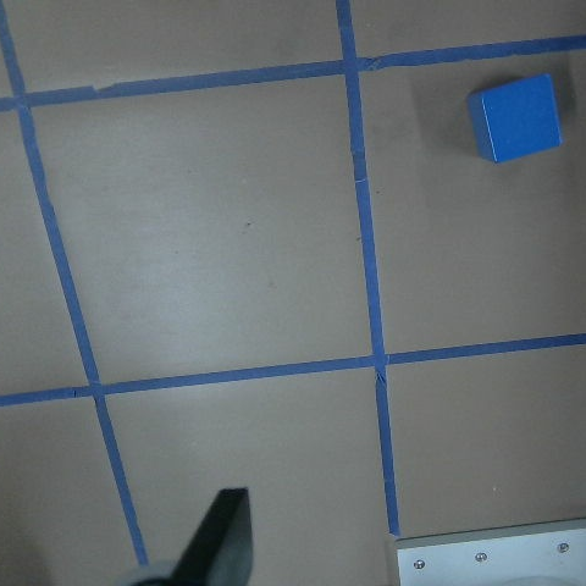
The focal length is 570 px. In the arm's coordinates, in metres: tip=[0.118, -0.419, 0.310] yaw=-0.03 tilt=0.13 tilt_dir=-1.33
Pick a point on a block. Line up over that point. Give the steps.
Block: pixel (514, 115)
Going straight down, the gripper lands at: (378, 272)
Error right in the image ≈ 0.094 m
Error up in the image ≈ 0.119 m
Image right, in the arm's axes = (cos(yaw), sin(yaw)) = (cos(-0.03), sin(-0.03)) = (1.000, -0.030)
Image up, in the arm's axes = (-sin(yaw), cos(yaw)) = (0.030, 1.000)
Move = error right × image right + error up × image up = 0.094 × (1.000, -0.030) + 0.119 × (0.030, 1.000) = (0.098, 0.116) m
Target = tip + move = (0.118, -0.419) + (0.098, 0.116) = (0.216, -0.303) m
Distance to move = √(0.098² + 0.116²) = 0.152 m
Lined up before moving (within 0.02 m)? 0.152 ≥ 0.02, so no
